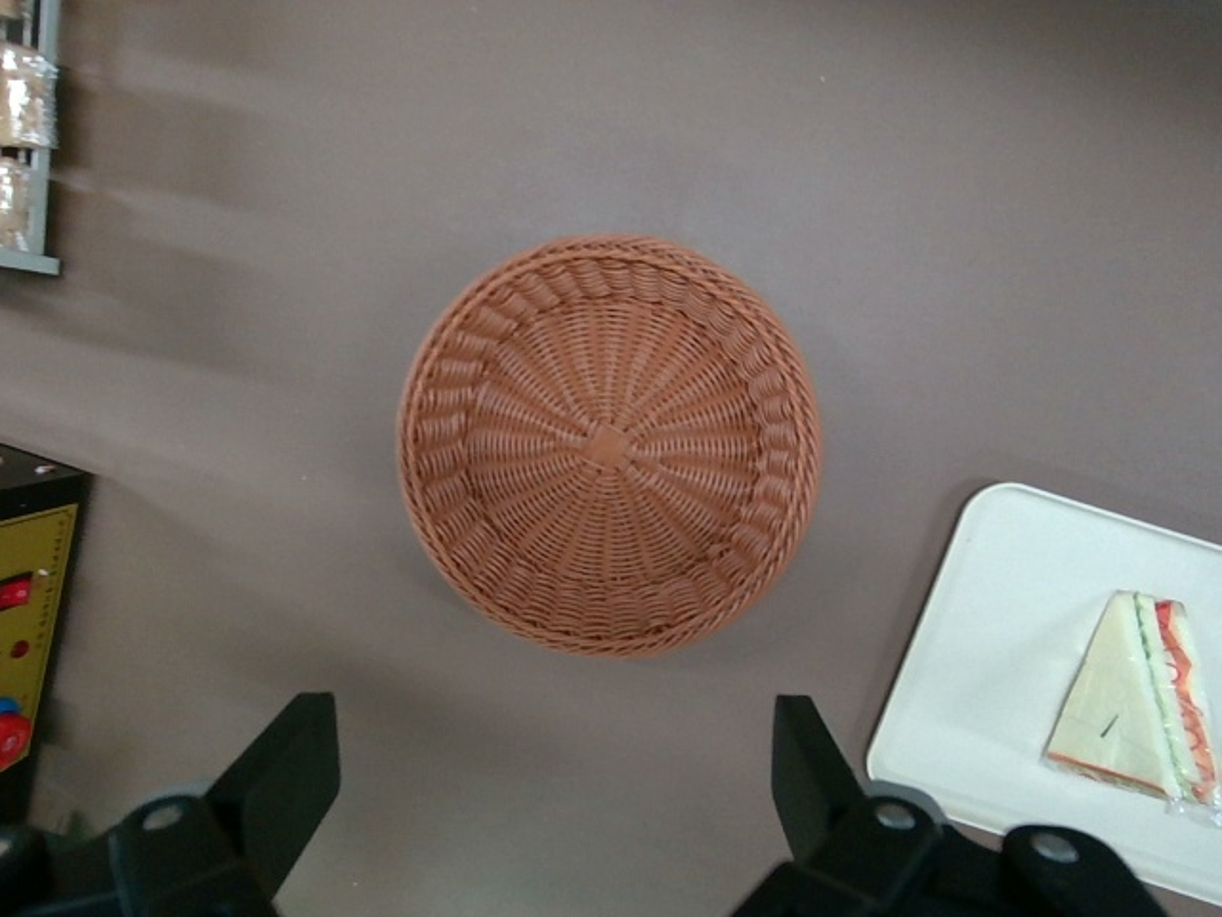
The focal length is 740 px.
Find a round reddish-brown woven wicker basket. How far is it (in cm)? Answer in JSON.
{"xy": [608, 415], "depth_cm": 54.3}
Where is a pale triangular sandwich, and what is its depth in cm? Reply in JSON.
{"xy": [1131, 730], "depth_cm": 49.5}
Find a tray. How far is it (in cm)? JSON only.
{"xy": [1033, 568], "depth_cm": 55.1}
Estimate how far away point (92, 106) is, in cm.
55.8
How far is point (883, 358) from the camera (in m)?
0.540
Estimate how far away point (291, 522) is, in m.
0.592
